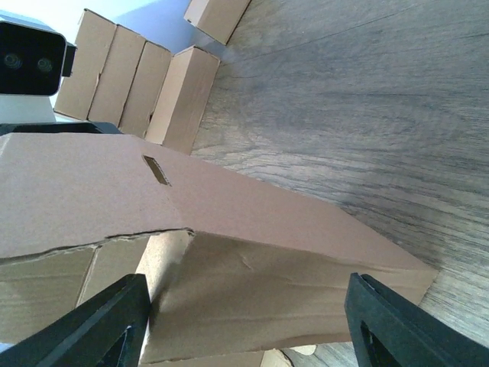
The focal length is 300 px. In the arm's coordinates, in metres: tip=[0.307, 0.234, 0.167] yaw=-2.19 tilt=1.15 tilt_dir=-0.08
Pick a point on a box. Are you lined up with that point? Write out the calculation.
Box: at (252, 267)
Going straight down, the gripper lands at: (248, 291)
Error right in the image ≈ -0.001 m
Error up in the image ≈ 0.009 m
Image right, in the arm's axes = (cos(yaw), sin(yaw)) = (cos(-2.19), sin(-2.19)) = (-0.580, -0.814)
Image up, in the arm's axes = (-sin(yaw), cos(yaw)) = (0.814, -0.580)
Move = error right * image right + error up * image up = -0.001 * (-0.580, -0.814) + 0.009 * (0.814, -0.580) = (0.008, -0.004) m
Target = tip + move = (0.307, 0.234) + (0.008, -0.004) = (0.315, 0.230) m
Distance to move = sqrt(0.008^2 + (-0.004)^2) = 0.009 m
Lined up (within 0.02 m)? 0.009 < 0.02, so yes
